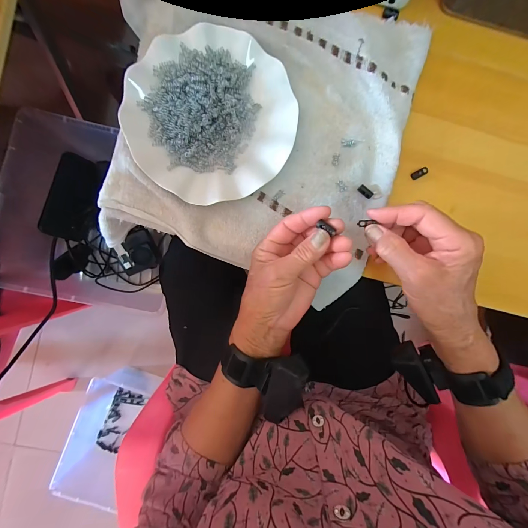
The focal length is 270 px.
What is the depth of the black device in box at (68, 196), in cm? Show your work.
Endpoints: (84, 157), (63, 239)
True span ≈ 17.0 cm
Span in the image = √((84 − 63)² + (239 − 157)²) = 85 px
Distance from the camera = focal length × true span ÷ span in the image = 270 × 17.0 ÷ 85 = 54.0 cm
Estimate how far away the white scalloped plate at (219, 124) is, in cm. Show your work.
Endpoints: (208, 23), (208, 205)
True span ≈ 20.1 cm
Span in the image = 205 − 23 = 182 px
Distance from the camera = focal length × true span ÷ span in the image = 270 × 20.1 ÷ 182 = 29.8 cm
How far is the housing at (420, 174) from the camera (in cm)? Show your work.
Endpoints: (410, 178), (428, 169)
True span ≈ 2.4 cm
Span in the image = √((428 − 410)² + (178 − 169)²) = 20 px
Distance from the camera = focal length × true span ÷ span in the image = 270 × 2.4 ÷ 20 = 32.4 cm
